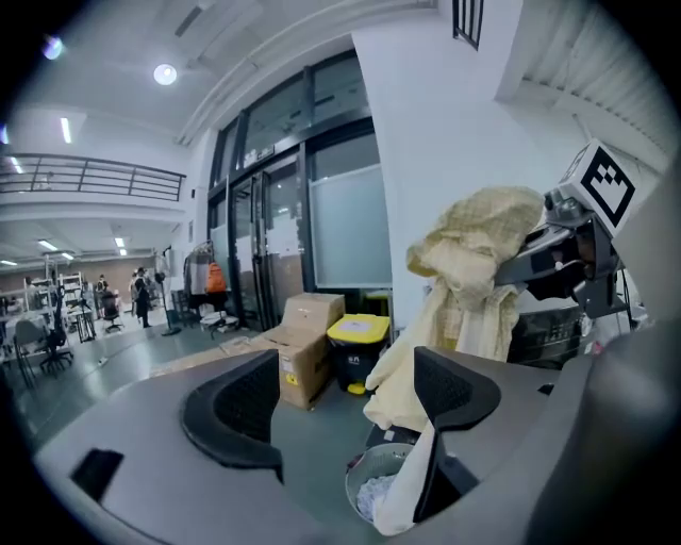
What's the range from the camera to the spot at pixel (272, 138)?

1.92 m

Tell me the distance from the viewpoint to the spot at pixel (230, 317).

2.30 m

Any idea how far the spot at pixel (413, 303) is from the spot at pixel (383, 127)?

1.44 m

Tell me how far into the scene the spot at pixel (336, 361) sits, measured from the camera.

1.06 m

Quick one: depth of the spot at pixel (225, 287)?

2.05 m

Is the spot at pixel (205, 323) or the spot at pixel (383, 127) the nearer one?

The spot at pixel (383, 127)

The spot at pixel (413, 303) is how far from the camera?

1.12 m

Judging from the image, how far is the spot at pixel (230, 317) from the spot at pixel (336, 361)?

2.23 m

